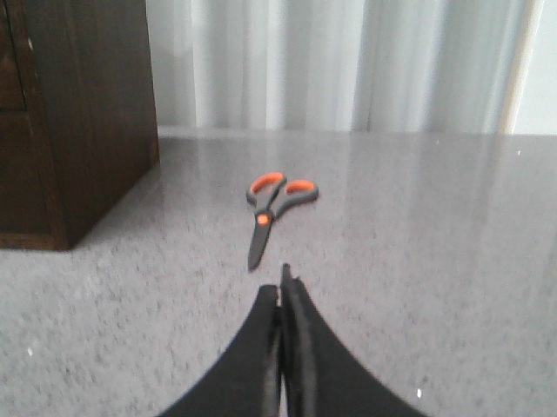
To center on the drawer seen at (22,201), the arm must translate left.
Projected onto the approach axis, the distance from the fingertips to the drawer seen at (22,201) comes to 22 centimetres.
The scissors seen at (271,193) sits 35 centimetres from the gripper's fingertips.
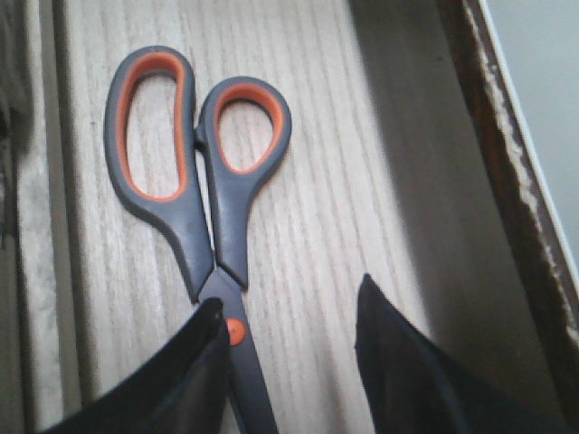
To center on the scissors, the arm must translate left.
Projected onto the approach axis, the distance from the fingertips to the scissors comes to 5 centimetres.
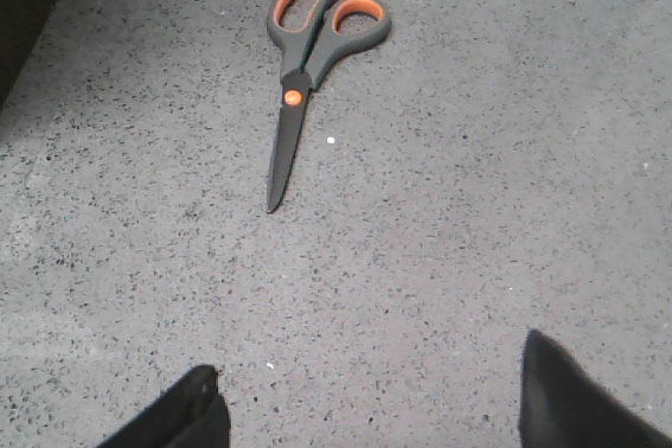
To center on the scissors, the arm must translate left.
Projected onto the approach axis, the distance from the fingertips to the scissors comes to 29 centimetres.
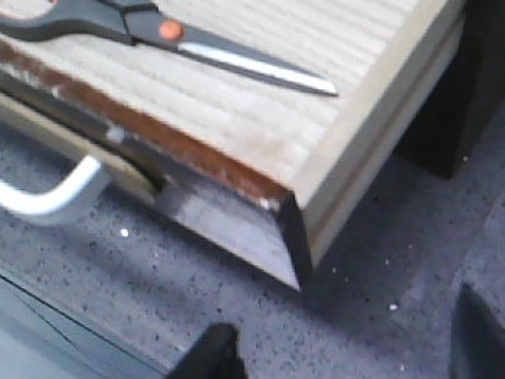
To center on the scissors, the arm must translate left.
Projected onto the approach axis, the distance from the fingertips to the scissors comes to 23 centimetres.
